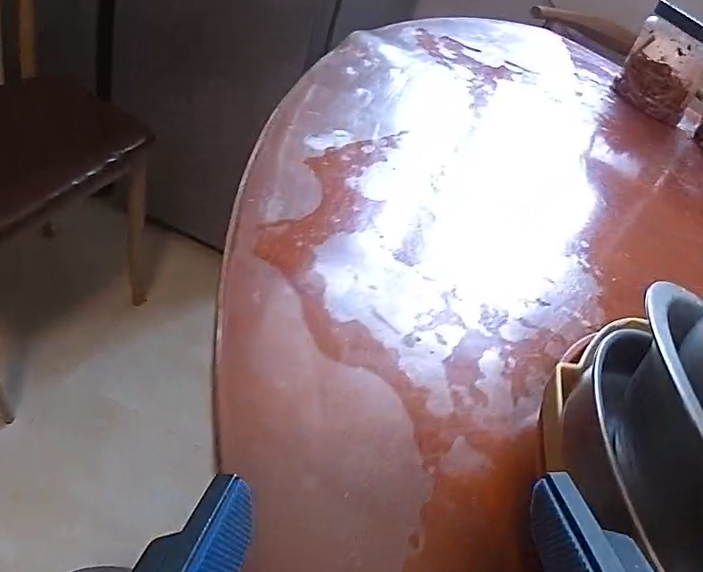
1. Does the spot at (682, 412) lie farther from the camera than the spot at (127, 302)?
No
2. What distance is the spot at (318, 350) from the camera at?
20.0 centimeters
3. The spot at (558, 291) is further than the spot at (517, 415) by how much?
6.2 centimeters
4. Checking: how far is the spot at (558, 291) from the spot at (127, 302)?
104.6 centimeters
5. Depth reading at the spot at (47, 0)?
98.0 centimeters
6. Tell me the distance between the camera and the spot at (119, 430).
91.8 centimeters
